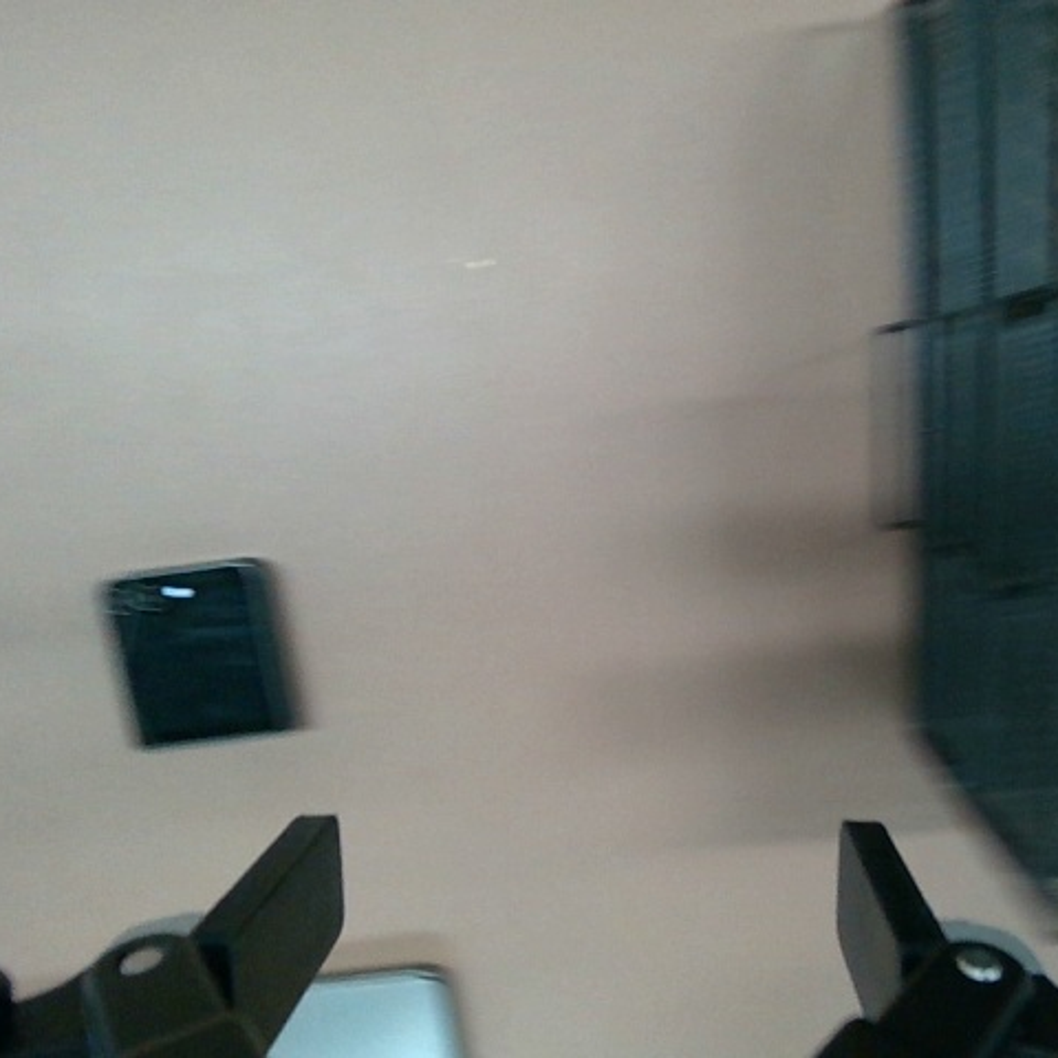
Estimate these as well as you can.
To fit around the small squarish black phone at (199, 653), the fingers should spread 8.2 centimetres.
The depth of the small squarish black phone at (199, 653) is 39.7 centimetres.
